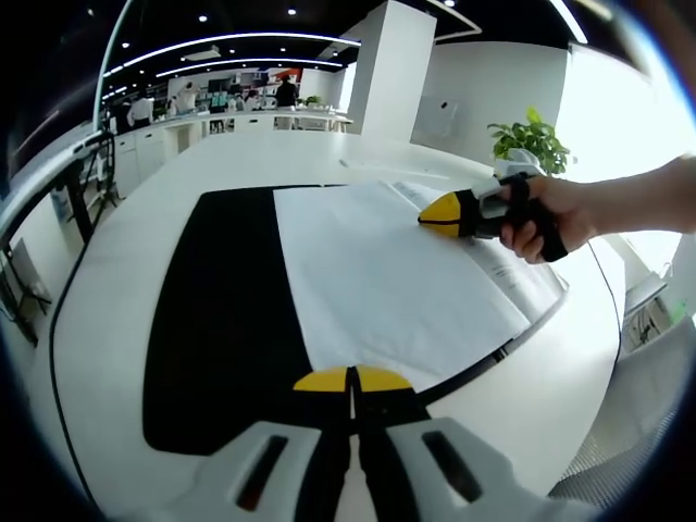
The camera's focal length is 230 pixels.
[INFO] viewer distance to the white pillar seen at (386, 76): 208.0 cm
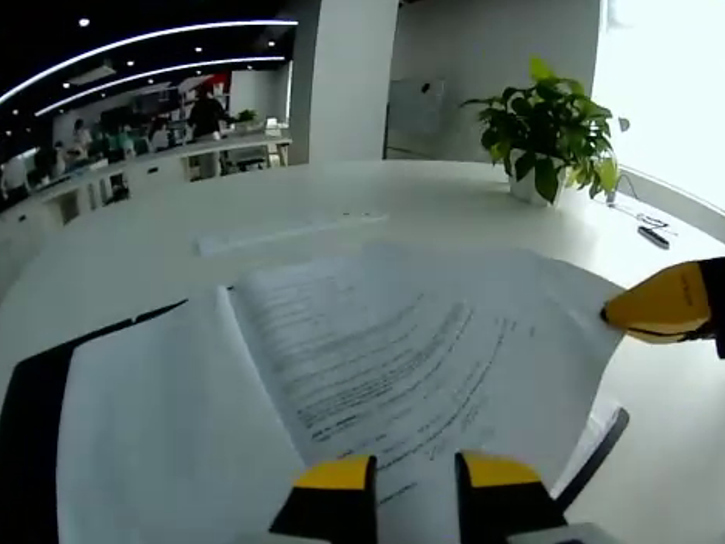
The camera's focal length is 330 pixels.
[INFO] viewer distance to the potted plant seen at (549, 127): 58.0 cm
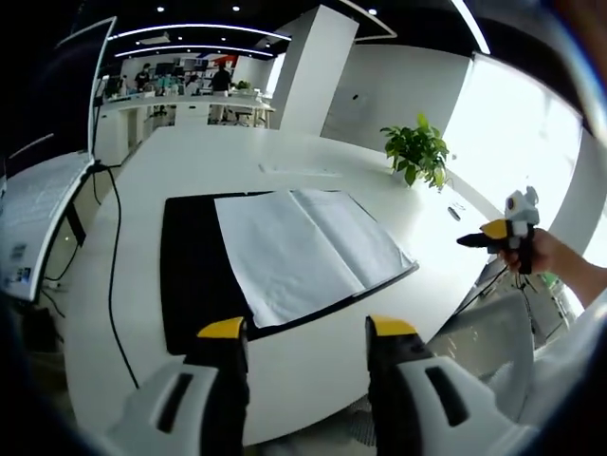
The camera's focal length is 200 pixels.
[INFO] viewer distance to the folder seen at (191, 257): 26.9 cm
